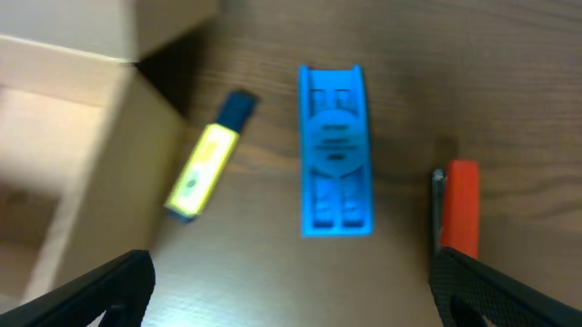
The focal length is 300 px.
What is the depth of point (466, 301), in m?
0.075
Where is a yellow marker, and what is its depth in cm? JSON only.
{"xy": [188, 196], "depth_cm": 23.9}
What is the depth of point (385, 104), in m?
0.268
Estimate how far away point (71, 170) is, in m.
0.255
